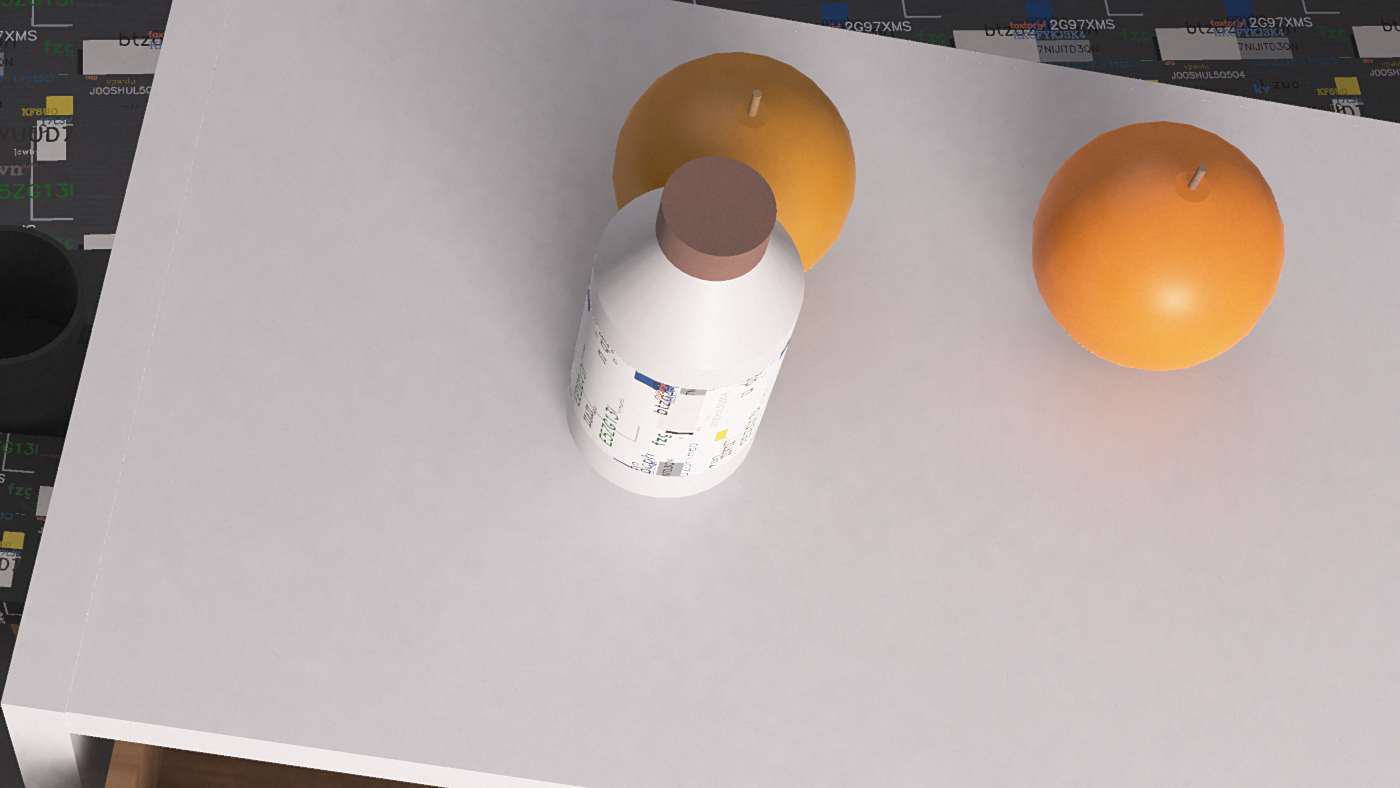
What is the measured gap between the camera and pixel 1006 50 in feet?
7.505

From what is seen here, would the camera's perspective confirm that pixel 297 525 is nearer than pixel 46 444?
Yes

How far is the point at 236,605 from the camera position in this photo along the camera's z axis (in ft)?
2.371

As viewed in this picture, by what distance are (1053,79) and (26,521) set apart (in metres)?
0.572

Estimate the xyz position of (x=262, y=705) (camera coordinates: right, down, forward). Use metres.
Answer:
(-0.120, 0.086, 0.711)

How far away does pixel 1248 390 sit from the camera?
80.0 cm

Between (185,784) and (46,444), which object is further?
(46,444)

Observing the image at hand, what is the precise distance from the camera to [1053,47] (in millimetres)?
2296

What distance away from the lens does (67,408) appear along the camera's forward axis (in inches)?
48.12

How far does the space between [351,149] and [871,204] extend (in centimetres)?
16.3

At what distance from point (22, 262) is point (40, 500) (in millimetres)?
114

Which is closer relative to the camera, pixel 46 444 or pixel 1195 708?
pixel 1195 708

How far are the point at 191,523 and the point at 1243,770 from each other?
309 mm

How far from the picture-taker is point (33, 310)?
4.122 ft

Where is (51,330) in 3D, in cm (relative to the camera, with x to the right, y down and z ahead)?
(-31.7, -3.1, 126.3)

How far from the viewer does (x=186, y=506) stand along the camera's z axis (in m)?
0.734

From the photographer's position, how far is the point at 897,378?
785 mm
